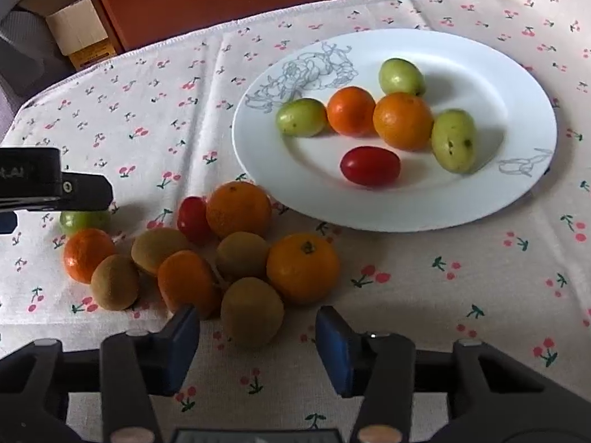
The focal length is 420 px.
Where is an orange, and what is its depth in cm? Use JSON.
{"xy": [303, 263], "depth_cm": 17.5}
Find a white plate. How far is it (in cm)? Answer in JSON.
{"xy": [466, 74], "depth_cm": 26.2}
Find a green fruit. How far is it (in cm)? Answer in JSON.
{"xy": [453, 135], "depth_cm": 19.4}
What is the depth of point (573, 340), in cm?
13.4
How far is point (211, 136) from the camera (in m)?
0.292
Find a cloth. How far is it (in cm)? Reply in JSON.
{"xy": [589, 280], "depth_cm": 14.8}
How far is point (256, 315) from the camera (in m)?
0.168
